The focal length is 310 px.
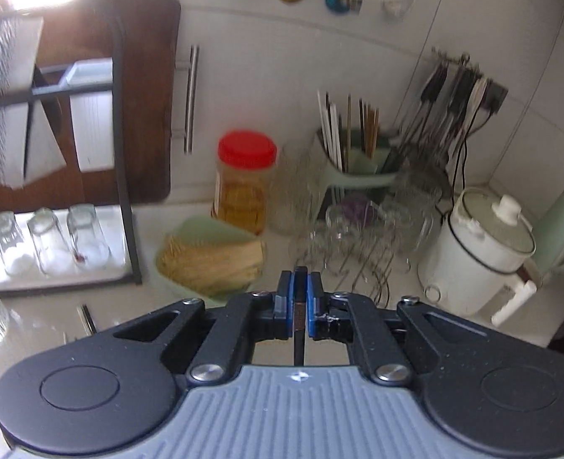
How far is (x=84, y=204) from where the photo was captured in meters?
0.384

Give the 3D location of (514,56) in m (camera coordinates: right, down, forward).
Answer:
(0.637, -0.467, 0.588)

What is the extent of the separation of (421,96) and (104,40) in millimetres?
544

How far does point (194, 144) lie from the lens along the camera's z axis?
486 mm

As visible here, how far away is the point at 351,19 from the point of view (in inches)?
16.51

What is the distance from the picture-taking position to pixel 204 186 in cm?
55.9

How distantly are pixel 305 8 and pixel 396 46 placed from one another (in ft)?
0.666

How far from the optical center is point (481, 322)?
493 millimetres

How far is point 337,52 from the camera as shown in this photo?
45.8 centimetres

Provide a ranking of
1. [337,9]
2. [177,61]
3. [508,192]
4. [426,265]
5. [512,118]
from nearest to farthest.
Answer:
[177,61] → [337,9] → [426,265] → [512,118] → [508,192]

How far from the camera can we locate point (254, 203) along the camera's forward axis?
494 mm

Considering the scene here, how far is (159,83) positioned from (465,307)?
599mm

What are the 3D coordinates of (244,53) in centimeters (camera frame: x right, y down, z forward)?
(-5.9, -25.5, 40.9)

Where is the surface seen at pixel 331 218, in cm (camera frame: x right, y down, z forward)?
(6.7, -1.4, 42.7)

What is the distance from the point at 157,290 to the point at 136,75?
0.294 metres

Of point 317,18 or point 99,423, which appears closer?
point 99,423

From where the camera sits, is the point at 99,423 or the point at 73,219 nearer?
the point at 99,423

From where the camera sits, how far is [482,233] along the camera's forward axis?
40.2 centimetres

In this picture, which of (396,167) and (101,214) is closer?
(101,214)

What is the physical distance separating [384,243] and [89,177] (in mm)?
458

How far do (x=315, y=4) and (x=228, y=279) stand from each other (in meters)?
0.419

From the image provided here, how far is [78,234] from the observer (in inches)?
14.91

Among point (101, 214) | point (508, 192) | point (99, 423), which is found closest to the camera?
point (99, 423)
